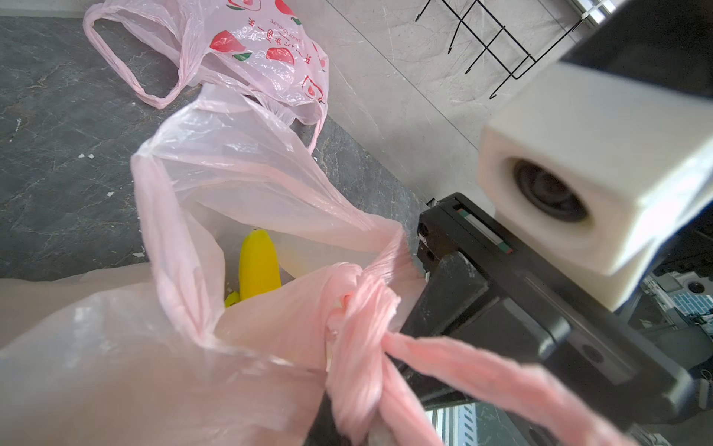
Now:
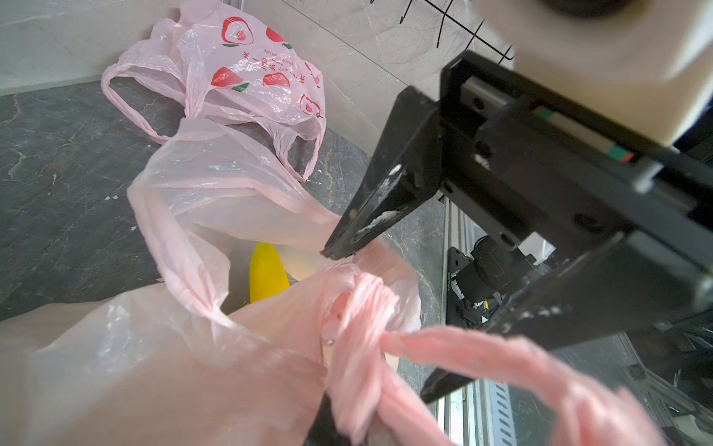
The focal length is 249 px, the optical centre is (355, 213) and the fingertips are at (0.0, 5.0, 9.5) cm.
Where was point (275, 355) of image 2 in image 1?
[272, 366]
